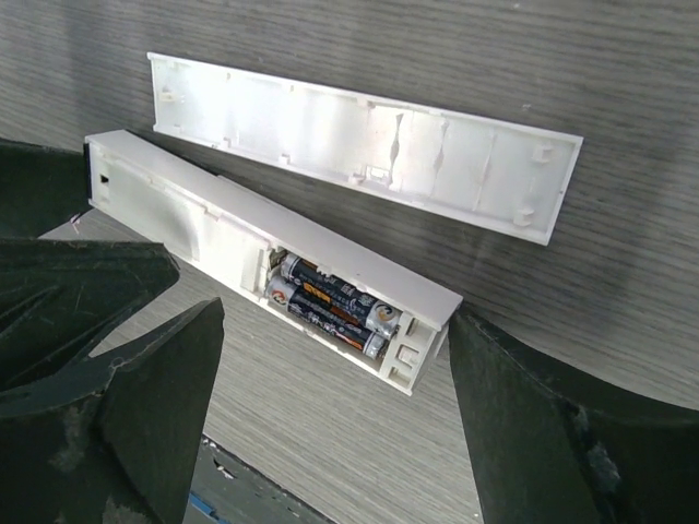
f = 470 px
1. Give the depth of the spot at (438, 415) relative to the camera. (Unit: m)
Roughly 0.171 m from the viewpoint.
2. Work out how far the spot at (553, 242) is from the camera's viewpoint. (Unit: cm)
Around 12.9 cm.
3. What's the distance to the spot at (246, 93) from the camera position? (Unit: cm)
The spot at (246, 93) sits about 16.0 cm away.
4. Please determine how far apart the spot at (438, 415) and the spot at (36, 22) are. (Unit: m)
Around 0.234 m, point to point.
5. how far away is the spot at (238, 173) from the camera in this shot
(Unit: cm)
17.6 cm.
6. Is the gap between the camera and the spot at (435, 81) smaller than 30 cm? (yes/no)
yes
